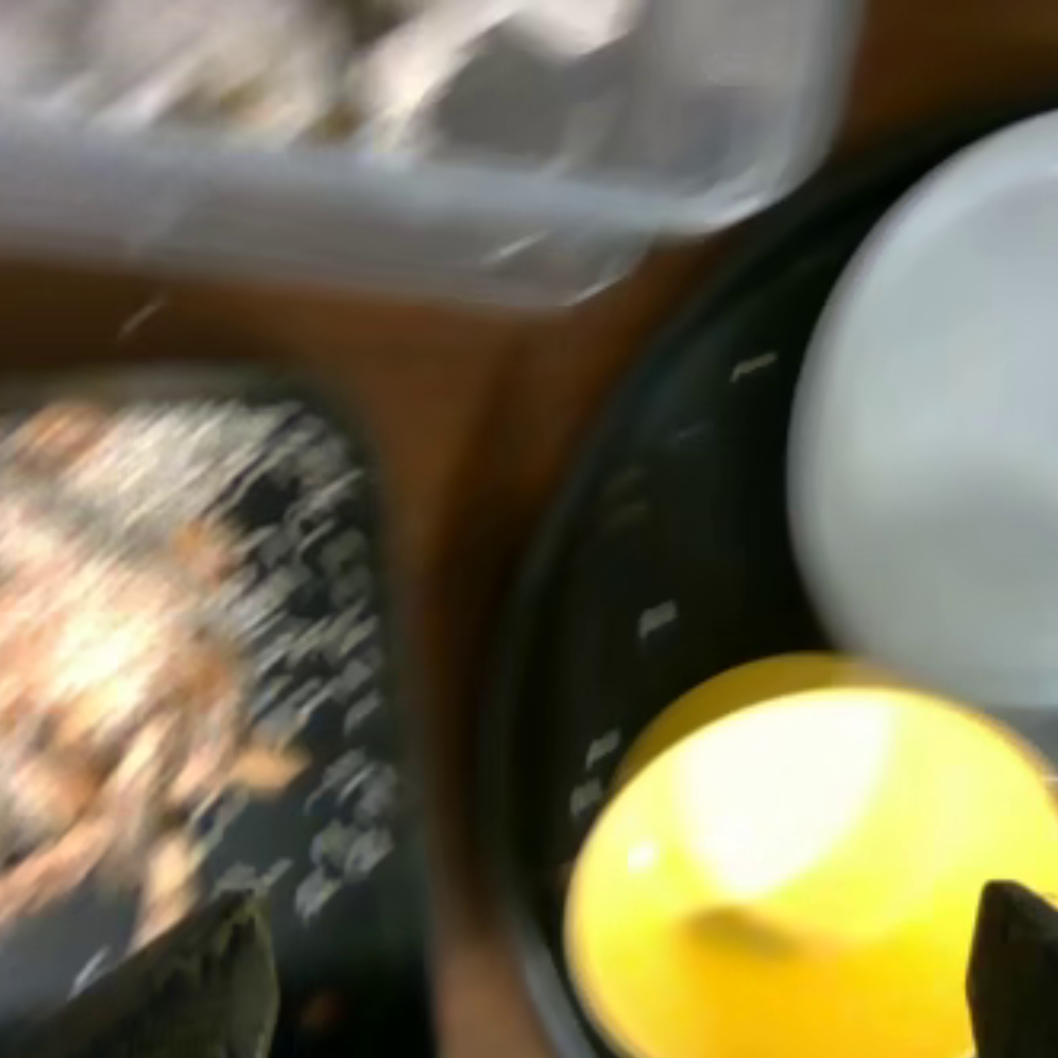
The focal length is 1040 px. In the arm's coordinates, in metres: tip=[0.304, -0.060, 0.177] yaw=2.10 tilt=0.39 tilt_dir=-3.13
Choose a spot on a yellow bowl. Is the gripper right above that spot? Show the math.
Yellow bowl: at (820, 877)
Spot straight below the gripper: (482, 620)
Offset right in the picture ~ 0.096 m
Offset up in the picture ~ -0.074 m
Picture right, in the arm's axes = (cos(yaw), sin(yaw)) = (cos(2.10), sin(2.10)) = (-0.505, 0.863)
Picture up, in the arm's axes = (-sin(yaw), cos(yaw)) = (-0.863, -0.505)
Move = offset right * picture right + offset up * picture up = 0.096 * (-0.505, 0.863) + (-0.074) * (-0.863, -0.505) = (0.015, 0.120) m
Target = tip + move = (0.304, -0.060) + (0.015, 0.120) = (0.319, 0.060) m
Distance to move = sqrt(0.015**2 + 0.120**2) = 0.121 m
Lined up (within 0.02 m)? 0.121 >= 0.02, so no
